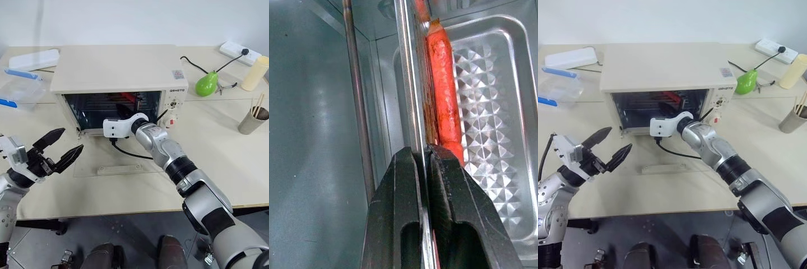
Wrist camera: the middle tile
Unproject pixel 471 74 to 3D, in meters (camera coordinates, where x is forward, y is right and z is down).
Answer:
(0.239, 0.072, -0.064)

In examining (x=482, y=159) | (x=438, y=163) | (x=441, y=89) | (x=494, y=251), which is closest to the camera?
(x=494, y=251)

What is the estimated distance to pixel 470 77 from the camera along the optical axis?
23.9 cm

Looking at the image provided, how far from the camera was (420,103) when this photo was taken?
0.292ft

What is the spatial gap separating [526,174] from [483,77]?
109 millimetres

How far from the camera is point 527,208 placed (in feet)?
0.74

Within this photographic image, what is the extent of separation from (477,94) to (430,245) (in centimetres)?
20.2

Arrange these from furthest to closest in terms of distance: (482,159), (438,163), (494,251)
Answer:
(482,159), (438,163), (494,251)

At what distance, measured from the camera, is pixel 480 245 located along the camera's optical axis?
0.181ft

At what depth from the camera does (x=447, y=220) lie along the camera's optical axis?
0.06m

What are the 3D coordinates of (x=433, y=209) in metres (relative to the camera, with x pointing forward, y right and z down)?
(0.078, 0.010, 0.026)

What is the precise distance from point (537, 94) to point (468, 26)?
3.77 inches

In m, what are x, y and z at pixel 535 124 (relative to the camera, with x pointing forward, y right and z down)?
(0.220, 0.128, -0.010)

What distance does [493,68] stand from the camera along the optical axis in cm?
23.5

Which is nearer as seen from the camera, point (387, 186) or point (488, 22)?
point (387, 186)

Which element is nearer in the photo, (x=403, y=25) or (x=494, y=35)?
(x=403, y=25)

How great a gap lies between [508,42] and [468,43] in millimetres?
38

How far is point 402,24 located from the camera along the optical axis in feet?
0.30

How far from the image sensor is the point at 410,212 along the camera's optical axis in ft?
0.20

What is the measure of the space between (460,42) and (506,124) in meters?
0.10

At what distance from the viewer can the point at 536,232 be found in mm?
225

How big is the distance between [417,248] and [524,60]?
0.22m
